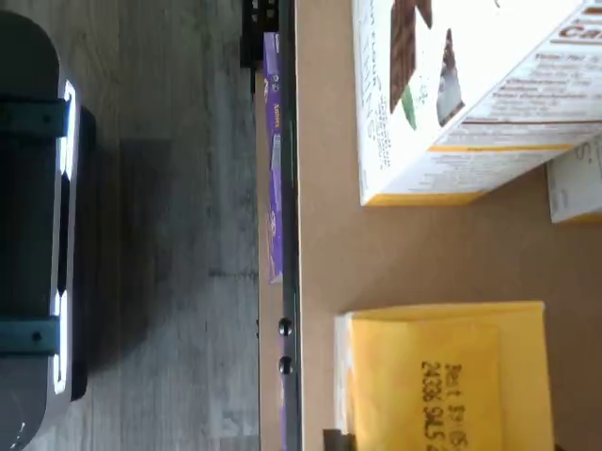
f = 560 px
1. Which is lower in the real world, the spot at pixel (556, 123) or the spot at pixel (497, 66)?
It's the spot at pixel (556, 123).
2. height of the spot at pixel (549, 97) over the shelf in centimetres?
Its height is 13.6 centimeters.
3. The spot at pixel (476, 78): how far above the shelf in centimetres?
It's 13.7 centimeters up.
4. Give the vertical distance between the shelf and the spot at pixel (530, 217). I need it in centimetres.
It's 0.0 centimeters up.
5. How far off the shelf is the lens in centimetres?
It's 25.9 centimeters up.
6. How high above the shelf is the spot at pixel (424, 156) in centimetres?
It's 8.6 centimeters up.
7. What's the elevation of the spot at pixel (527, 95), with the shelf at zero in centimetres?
It's 13.7 centimeters up.
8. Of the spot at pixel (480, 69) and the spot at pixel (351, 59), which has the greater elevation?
The spot at pixel (480, 69) is higher.
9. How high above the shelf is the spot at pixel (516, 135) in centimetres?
It's 10.8 centimeters up.
